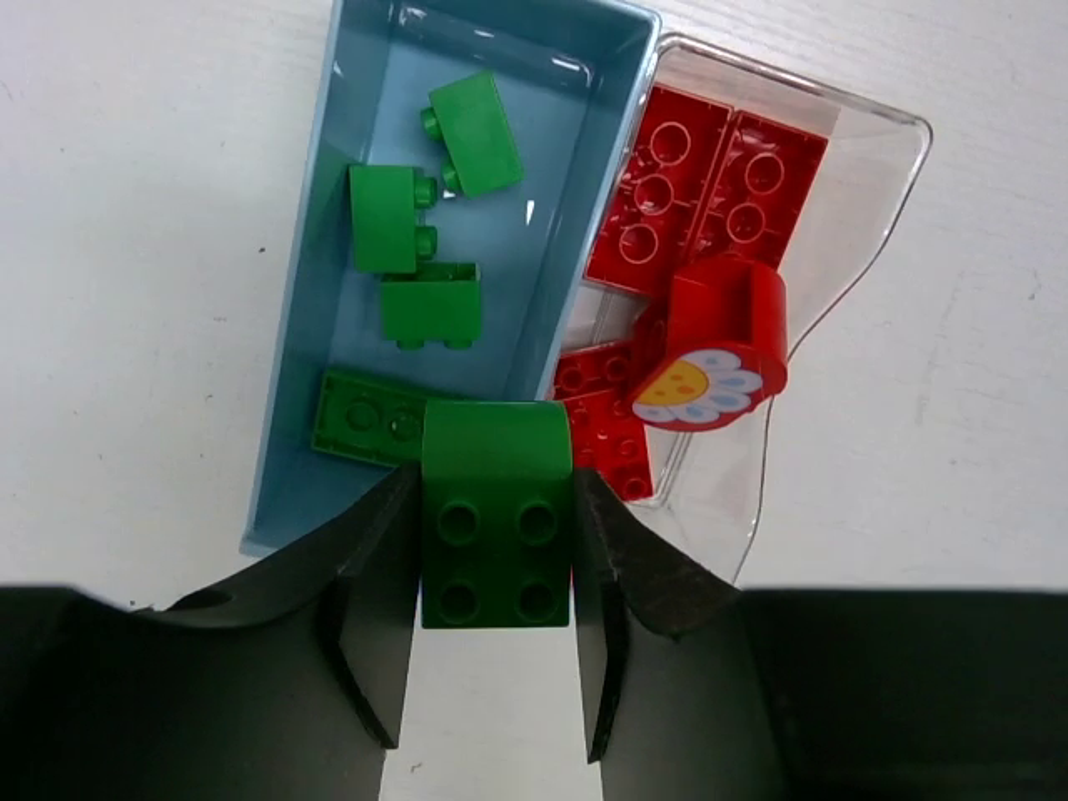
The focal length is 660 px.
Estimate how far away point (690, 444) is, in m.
0.270
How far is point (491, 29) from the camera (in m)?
0.208
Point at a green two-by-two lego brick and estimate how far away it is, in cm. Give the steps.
Pixel: (387, 196)
Opposite edges: (392, 166), (392, 272)
Apparent size = 272 − 166 = 106 px
Physical size ≈ 3.1 cm
Depth = focal length × physical size ÷ apparent size = 660 × 3.1 ÷ 106 = 19.3 cm
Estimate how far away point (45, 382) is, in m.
0.246
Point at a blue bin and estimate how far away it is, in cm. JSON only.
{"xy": [573, 62], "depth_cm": 21.2}
